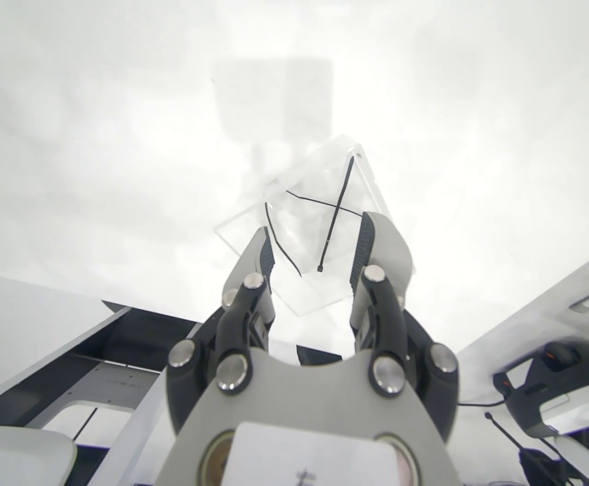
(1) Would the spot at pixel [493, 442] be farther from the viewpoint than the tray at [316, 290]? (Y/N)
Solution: Y
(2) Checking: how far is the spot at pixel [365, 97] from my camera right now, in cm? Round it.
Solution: 12 cm
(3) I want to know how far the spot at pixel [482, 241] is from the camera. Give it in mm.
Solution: 176 mm
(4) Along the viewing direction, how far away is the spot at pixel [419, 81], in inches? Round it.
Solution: 5 in
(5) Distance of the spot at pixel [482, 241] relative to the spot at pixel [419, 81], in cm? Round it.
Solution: 14 cm
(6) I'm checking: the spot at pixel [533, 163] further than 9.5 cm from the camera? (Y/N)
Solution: Y
